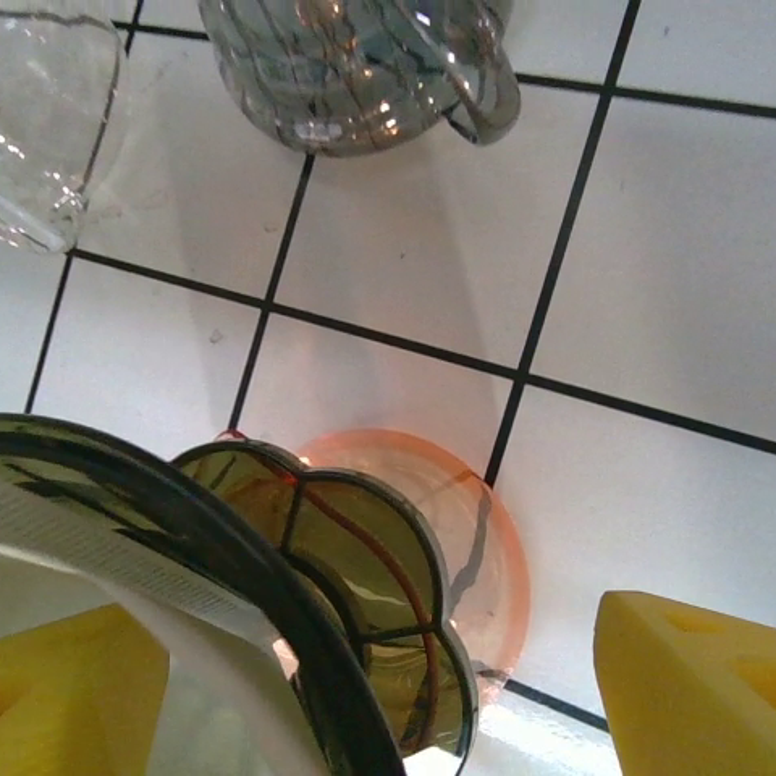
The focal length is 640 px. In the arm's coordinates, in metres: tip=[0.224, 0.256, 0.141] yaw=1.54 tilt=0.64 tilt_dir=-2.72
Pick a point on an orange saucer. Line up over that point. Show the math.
Orange saucer: at (501, 566)
Where the gripper would land: (377, 630)
Gap right in the picture ≈ 0.001 m
Gap up in the picture ≈ -0.012 m (measured parallel to the ground, though from here the point appears above the landing spot)
Picture right, in the arm's axes = (cos(yaw), sin(yaw)) = (cos(1.54), sin(1.54)) = (0.031, 1.000)
Picture up, in the arm's axes = (-sin(yaw), cos(yaw)) = (-1.000, 0.031)
Move = gap right × picture right + gap up × picture up = 0.001 × (0.031, 1.000) + (-0.012) × (-1.000, 0.031) = (0.012, 0.001) m
Target = tip + move = (0.224, 0.256) + (0.012, 0.001) = (0.236, 0.257) m
Distance to move = √(0.012² + 0.001²) = 0.012 m
Lined up to begin with (within 0.02 m)? 0.012 < 0.02, so yes
